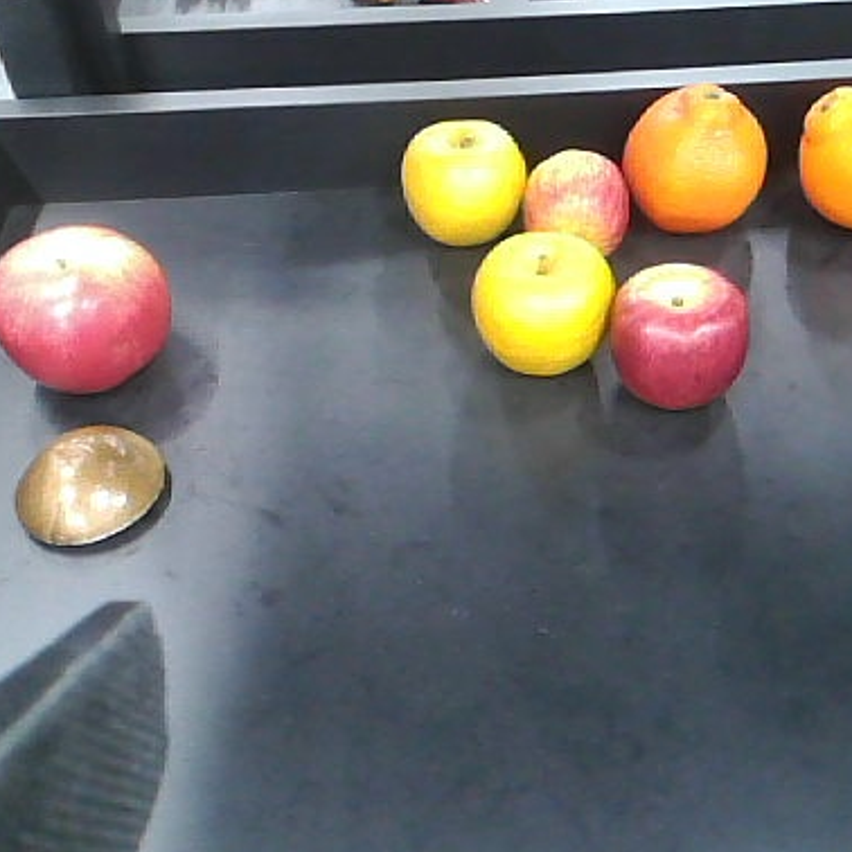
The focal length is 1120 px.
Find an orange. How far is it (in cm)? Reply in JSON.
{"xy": [697, 156], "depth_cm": 69.4}
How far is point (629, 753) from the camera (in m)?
0.482
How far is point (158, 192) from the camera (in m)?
0.767
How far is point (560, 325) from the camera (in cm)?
61.2
